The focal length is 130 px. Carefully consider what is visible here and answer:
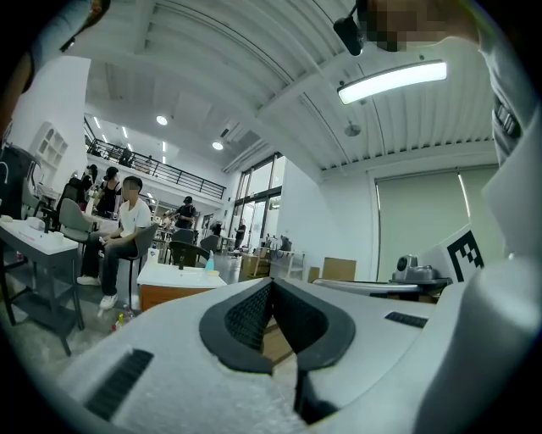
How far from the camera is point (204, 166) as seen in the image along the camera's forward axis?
6357mm

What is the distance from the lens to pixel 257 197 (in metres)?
4.99

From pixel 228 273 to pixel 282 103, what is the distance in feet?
10.60

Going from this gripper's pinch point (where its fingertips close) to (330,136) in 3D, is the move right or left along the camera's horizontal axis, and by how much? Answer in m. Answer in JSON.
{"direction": "right", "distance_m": 0.948}

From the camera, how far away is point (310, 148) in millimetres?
2146

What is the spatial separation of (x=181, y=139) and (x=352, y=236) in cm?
789.1

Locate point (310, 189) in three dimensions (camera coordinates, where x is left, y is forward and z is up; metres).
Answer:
(-0.971, 3.002, 0.595)

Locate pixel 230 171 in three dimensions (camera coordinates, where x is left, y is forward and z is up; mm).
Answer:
(2341, 7142, 2490)

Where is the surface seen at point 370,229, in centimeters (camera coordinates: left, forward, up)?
(-171.8, 185.9, -26.7)

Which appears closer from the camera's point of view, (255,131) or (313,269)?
(255,131)

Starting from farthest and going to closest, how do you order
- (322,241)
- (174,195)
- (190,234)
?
(174,195), (322,241), (190,234)

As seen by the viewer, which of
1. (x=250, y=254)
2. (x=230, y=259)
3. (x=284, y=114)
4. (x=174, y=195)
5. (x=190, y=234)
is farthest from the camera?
(x=174, y=195)

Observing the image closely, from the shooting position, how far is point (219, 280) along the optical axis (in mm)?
900

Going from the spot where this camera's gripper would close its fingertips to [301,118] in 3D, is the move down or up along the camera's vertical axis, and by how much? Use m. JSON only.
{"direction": "up", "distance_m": 1.429}

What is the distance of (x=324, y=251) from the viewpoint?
2361mm

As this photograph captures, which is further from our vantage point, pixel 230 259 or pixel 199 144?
pixel 199 144

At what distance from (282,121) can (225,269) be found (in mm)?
3342

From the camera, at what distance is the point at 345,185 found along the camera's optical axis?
93.53 inches

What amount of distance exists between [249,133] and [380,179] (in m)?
5.16

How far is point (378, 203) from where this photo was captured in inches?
74.28

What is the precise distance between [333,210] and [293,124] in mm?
1777

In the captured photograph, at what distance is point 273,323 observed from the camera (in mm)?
1189

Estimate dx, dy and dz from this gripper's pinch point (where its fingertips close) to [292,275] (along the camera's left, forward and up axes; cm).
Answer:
(-45.0, 236.9, -122.0)

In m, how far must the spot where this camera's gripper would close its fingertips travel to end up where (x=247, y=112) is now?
1.88

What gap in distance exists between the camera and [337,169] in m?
2.49

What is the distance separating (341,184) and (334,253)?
1.41 metres

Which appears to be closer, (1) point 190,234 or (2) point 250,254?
(1) point 190,234
